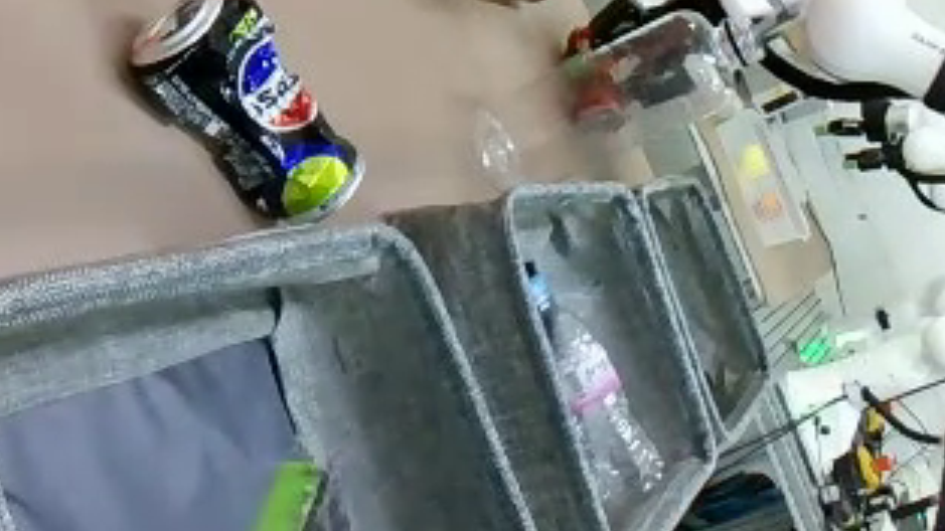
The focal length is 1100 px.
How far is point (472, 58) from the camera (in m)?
0.920
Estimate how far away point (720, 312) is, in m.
1.138
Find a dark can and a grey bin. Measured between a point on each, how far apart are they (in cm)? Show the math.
Dark can: at (209, 67), depth ≈ 51.0 cm
Grey bin: at (384, 399), depth ≈ 52.9 cm
Gap across the image ≈ 18.1 cm
Depth gap = 52.9 - 51.0 = 1.9 cm
Total distance = sqrt(gap across the image^2 + depth gap^2) = sqrt(18.1^2 + 1.9^2) = 18.2 cm
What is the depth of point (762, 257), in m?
2.384
